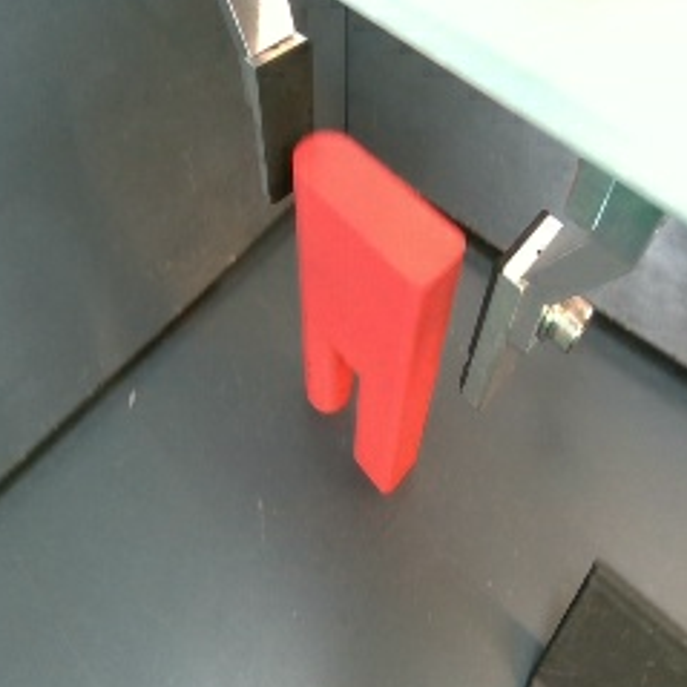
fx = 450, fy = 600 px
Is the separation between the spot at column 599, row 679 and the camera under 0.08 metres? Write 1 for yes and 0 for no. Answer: 0
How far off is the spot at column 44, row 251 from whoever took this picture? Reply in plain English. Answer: That's 0.203 metres.
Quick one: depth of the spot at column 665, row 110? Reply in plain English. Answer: Roughly 0.060 metres.
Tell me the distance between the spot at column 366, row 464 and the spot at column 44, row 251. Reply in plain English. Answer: It comes to 0.163 metres.
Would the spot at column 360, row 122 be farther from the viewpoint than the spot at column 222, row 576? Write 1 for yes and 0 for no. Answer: 1
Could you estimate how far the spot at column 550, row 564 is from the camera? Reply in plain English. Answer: Its depth is about 0.189 metres.
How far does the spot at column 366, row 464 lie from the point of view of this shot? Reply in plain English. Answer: That's 0.202 metres.
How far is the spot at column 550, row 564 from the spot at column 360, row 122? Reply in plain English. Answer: About 0.232 metres.
